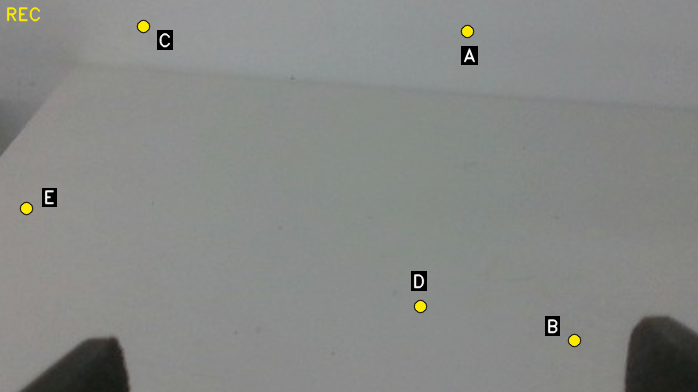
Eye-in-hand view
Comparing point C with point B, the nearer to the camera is point B.
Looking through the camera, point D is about 41 centimetres away.
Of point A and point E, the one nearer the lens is point E.
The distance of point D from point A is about 27 centimetres.
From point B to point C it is 39 centimetres.
